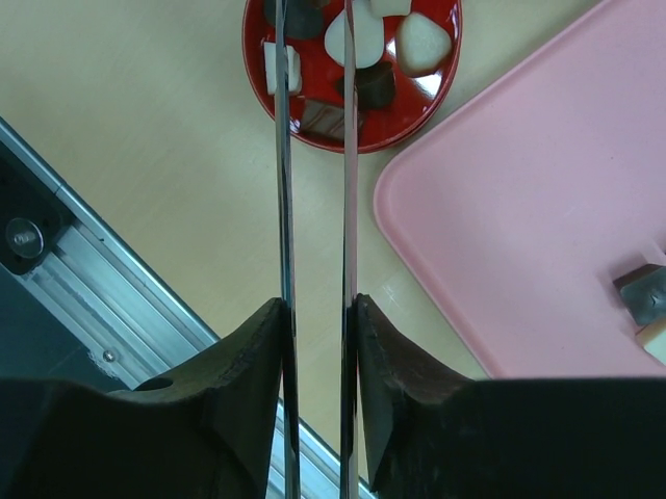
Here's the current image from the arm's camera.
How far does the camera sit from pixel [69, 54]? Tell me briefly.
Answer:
The picture puts pixel [69, 54] at a depth of 259 millimetres.
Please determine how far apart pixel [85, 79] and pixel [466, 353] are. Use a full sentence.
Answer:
A string stretched from pixel [85, 79] to pixel [466, 353] would measure 305 millimetres.
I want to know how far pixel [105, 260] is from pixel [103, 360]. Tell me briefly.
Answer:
The distance separating pixel [105, 260] and pixel [103, 360] is roughly 84 millimetres.
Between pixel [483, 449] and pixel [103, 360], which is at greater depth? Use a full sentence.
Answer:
When pixel [483, 449] and pixel [103, 360] are compared by camera distance, the farther is pixel [103, 360].
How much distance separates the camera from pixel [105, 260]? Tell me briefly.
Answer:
The picture puts pixel [105, 260] at a depth of 297 millimetres.
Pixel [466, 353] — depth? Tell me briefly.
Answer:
The range from the camera to pixel [466, 353] is 270 millimetres.
